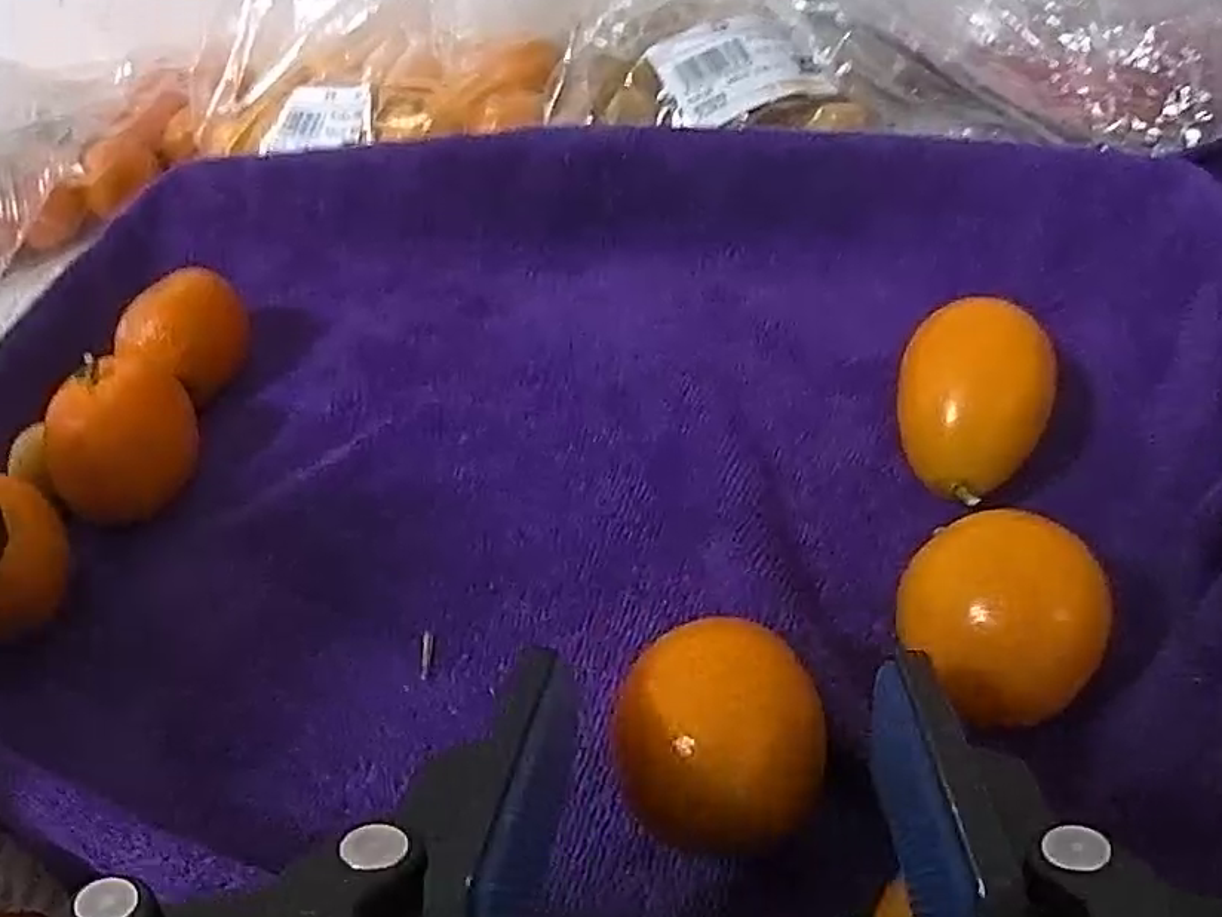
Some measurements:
- To bring the small orange seen at <721, 729> over to the purple towel seen at <586, 322>, does the robot need to move it down or up in the image?
= up
- Is the width of the small orange seen at <721, 729> under 1.8 inches? Return a boolean.
= True
- If the robot picked up the purple towel seen at <586, 322> and carried it to the small orange seen at <721, 729>, would that object end up farther from the camera or closer to it than where it started?
= closer
